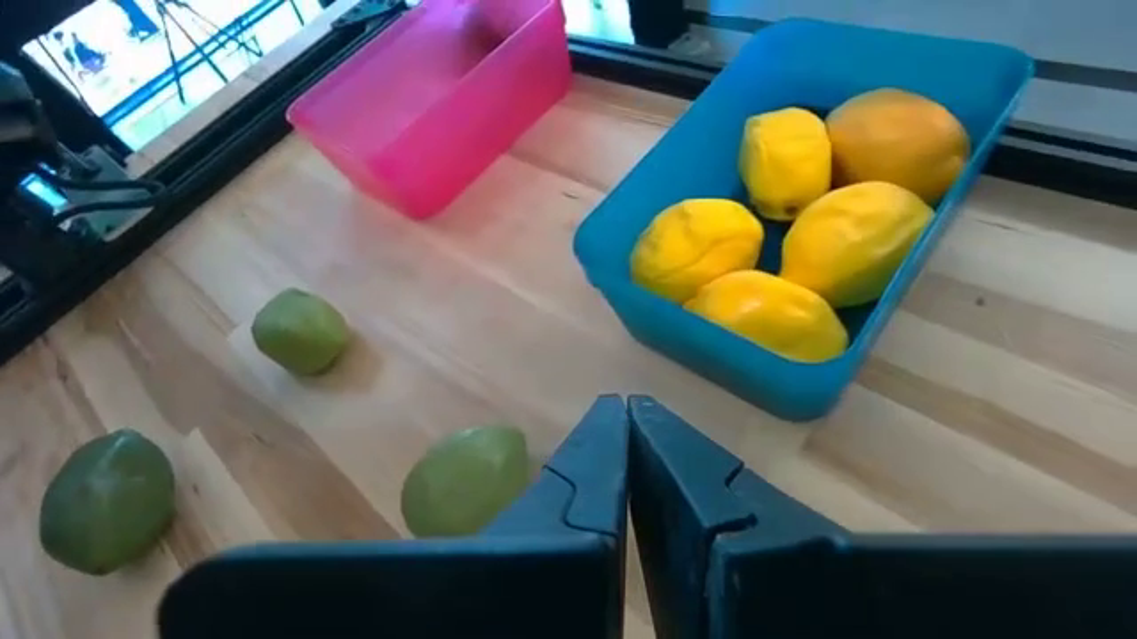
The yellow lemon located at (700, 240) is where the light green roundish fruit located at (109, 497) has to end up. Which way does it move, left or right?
Right.
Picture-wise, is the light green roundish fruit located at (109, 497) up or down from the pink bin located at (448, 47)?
Down.
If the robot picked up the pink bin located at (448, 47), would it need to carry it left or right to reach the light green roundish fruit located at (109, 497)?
Left.
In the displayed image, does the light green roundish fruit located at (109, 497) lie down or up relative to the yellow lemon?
Down.
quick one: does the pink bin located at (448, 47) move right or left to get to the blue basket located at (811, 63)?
Right.
